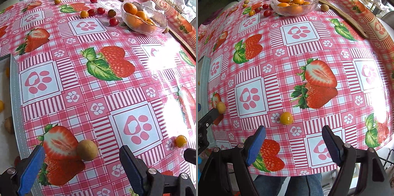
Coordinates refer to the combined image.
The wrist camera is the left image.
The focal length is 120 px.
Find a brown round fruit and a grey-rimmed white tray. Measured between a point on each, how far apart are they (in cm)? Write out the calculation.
Brown round fruit: at (87, 150), depth: about 13.5 cm
Grey-rimmed white tray: at (14, 106), depth: about 14.8 cm
Difference across the image: about 11.3 cm
Depth difference = 14.8 - 13.5 = 1.3 cm
Straight-line distance = sqrt(difference across the image^2 + depth difference^2) = sqrt(11.3^2 + 1.3^2) = 11.4 cm
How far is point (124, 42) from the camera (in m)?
0.20
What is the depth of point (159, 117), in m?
0.17
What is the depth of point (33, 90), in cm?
18.0
